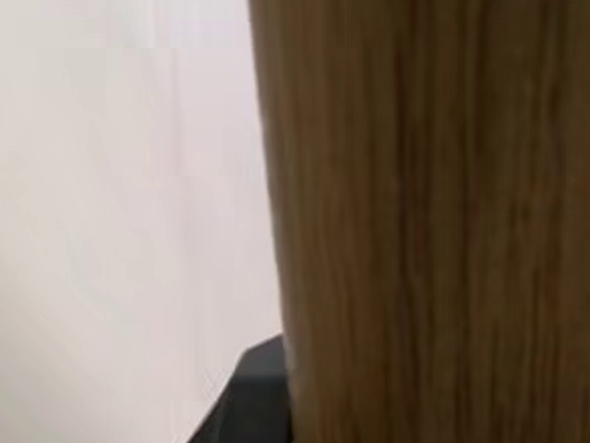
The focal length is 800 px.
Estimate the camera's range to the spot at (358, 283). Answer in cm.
approximately 5.1 centimetres
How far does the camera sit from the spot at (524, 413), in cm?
approximately 5.3 centimetres
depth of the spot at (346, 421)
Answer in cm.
approximately 5.5 centimetres
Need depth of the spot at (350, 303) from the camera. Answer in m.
approximately 0.052 metres
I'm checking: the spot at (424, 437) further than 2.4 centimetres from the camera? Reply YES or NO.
YES
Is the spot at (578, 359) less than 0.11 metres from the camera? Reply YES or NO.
YES
